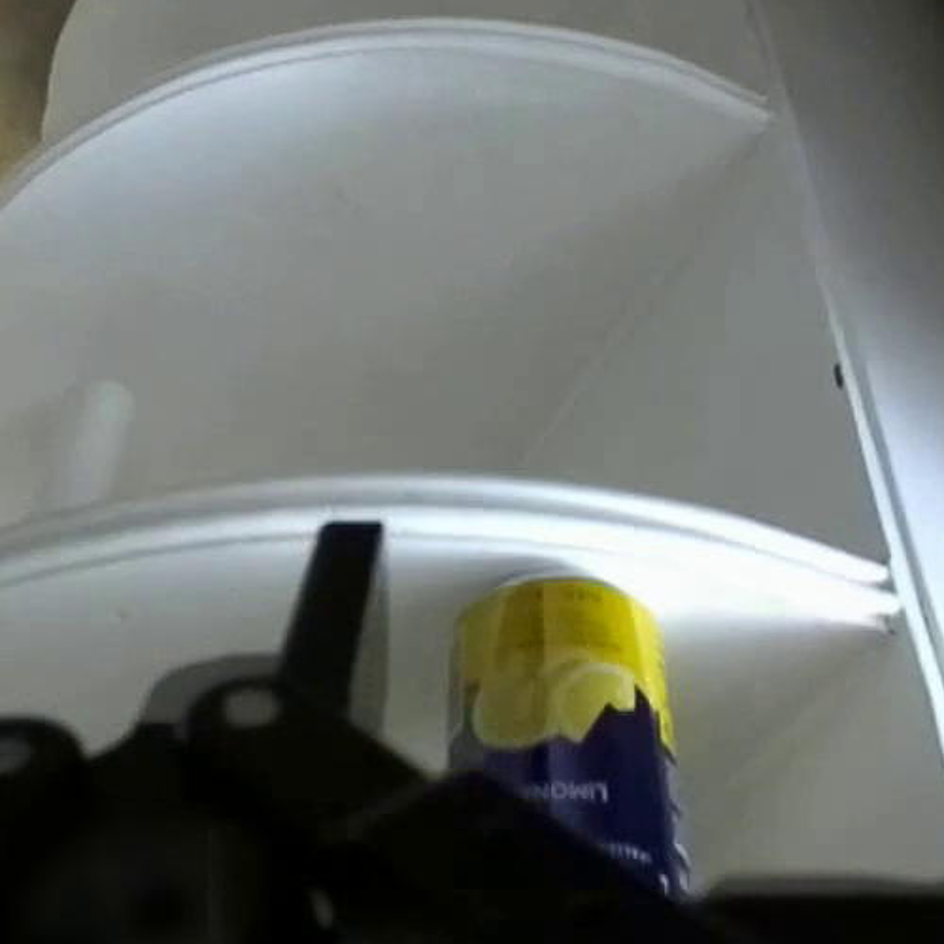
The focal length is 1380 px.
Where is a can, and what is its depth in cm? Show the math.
Position in the image: (563, 729)
Opposite edges: (451, 754), (670, 729)
Apparent size = √((670 - 451)² + (754 - 729)²) = 220 px
Physical size ≈ 5.4 cm
Depth = focal length × physical size / apparent size = 1380 × 5.4 / 220 = 33.9 cm
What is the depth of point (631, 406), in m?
0.559
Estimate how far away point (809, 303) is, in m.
0.465
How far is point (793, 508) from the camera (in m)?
0.434
